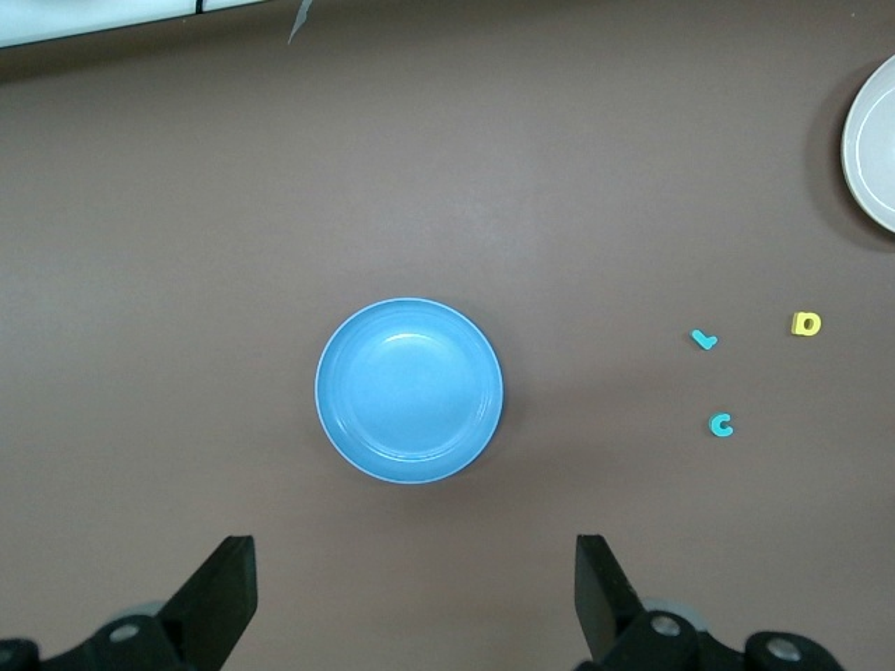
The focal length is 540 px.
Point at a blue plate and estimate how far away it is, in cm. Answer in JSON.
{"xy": [409, 371], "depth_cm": 58.4}
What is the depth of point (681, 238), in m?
0.567
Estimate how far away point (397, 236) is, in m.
0.579
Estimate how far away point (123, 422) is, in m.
0.609
